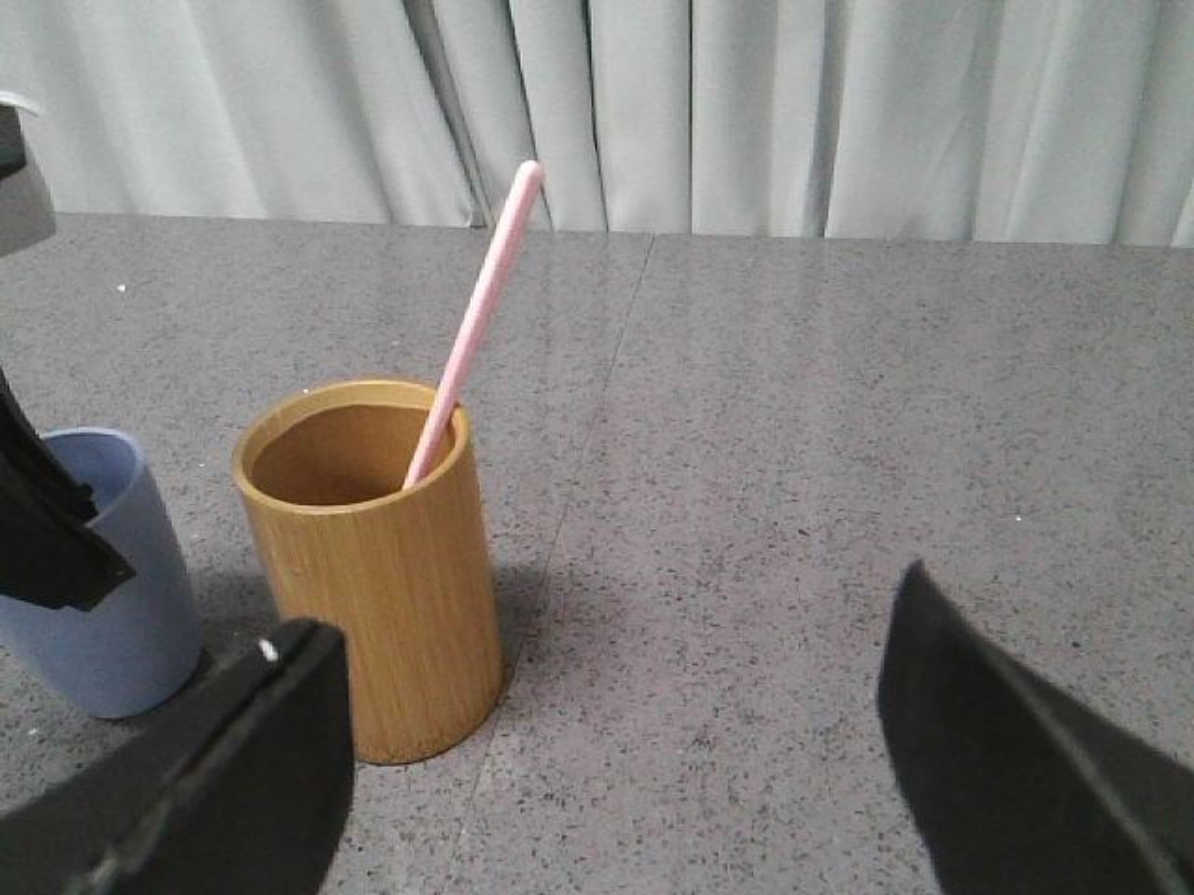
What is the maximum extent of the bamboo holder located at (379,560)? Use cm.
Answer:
14.9 centimetres
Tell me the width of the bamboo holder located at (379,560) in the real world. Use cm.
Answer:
7.6 centimetres
